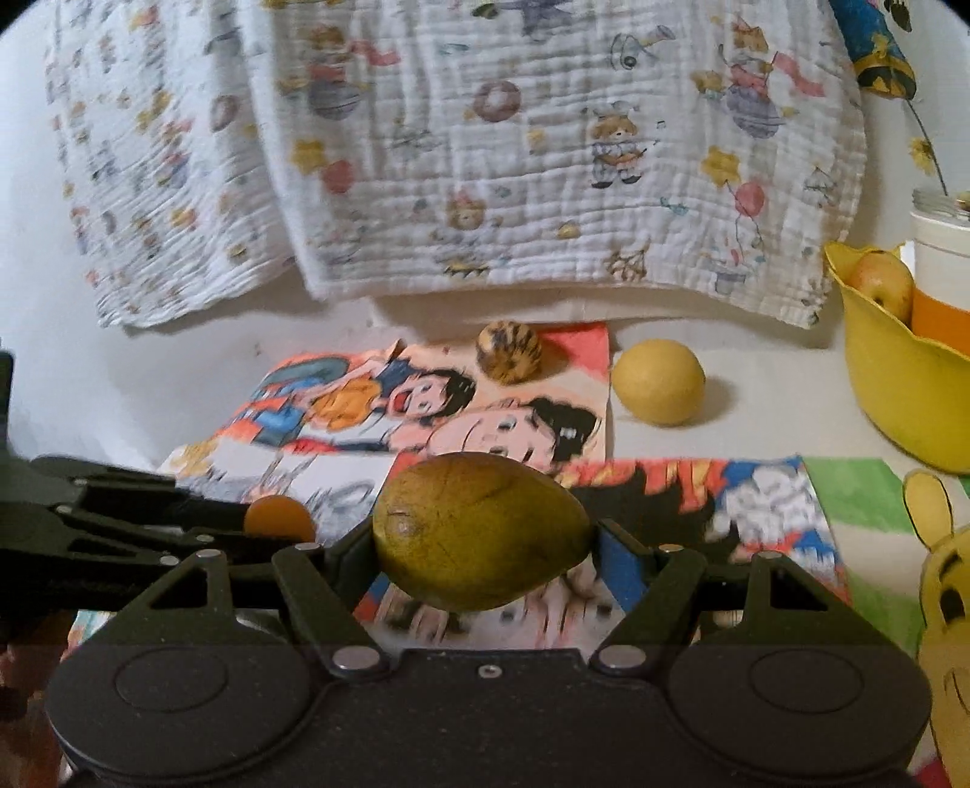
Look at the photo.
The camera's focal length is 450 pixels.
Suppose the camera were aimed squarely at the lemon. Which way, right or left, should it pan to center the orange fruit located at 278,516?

Left.

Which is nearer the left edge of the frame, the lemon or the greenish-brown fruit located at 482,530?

The greenish-brown fruit.

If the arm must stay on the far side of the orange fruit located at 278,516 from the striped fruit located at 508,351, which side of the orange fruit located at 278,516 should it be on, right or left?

Left.

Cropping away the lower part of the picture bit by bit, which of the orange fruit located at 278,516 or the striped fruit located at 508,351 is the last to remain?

The striped fruit.

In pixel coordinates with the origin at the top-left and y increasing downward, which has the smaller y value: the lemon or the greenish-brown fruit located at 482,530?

The lemon.

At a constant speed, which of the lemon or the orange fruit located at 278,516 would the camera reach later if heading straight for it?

The lemon.

